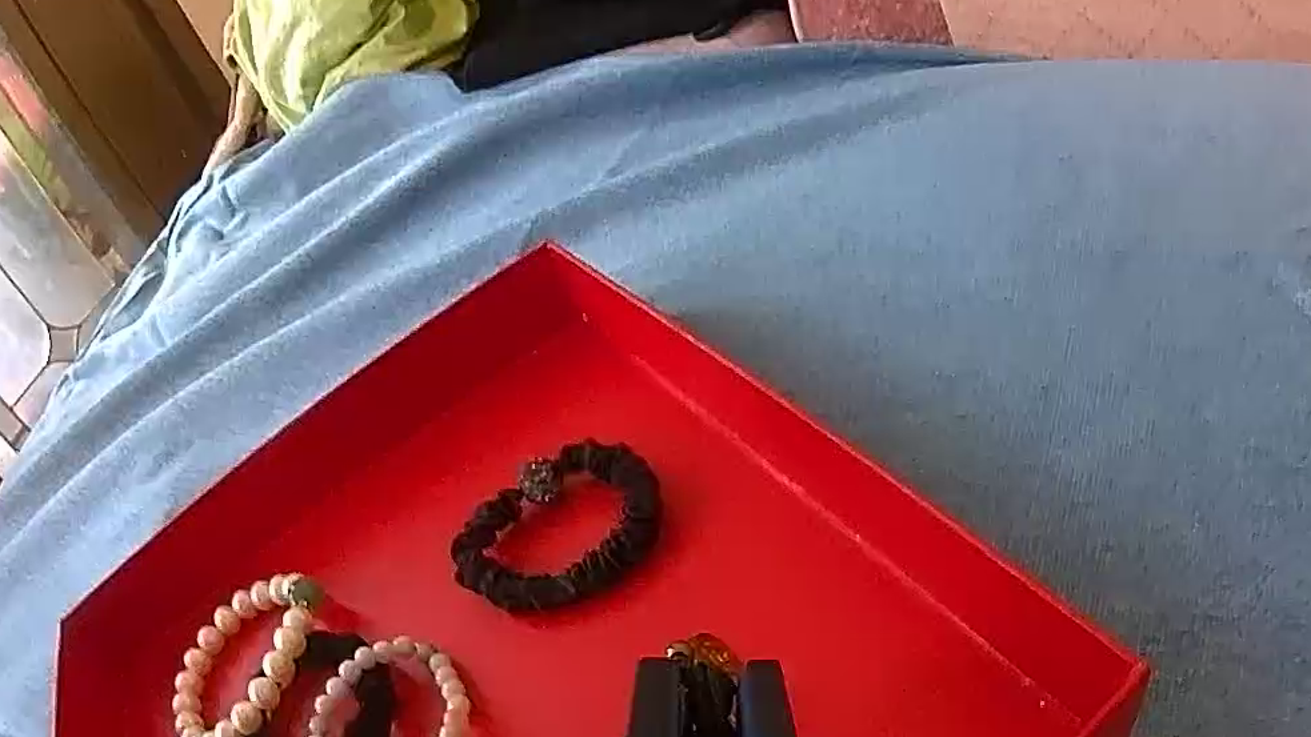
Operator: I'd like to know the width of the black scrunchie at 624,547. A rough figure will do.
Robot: 56mm
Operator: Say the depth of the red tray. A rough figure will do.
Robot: 153mm
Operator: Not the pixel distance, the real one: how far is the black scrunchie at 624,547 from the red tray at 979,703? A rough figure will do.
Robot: 95mm
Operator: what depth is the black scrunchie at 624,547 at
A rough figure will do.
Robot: 204mm
